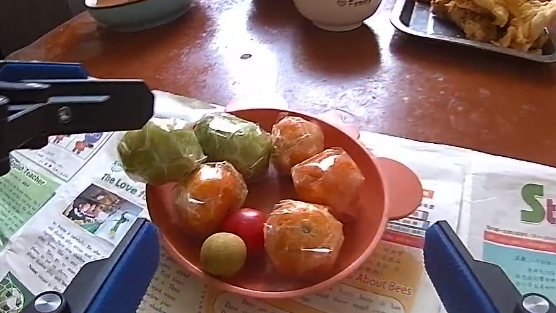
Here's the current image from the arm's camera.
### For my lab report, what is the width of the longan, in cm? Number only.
2.4

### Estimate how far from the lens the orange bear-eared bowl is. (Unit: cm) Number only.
21.5

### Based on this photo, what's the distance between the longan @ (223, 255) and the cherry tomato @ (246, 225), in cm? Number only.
2.5

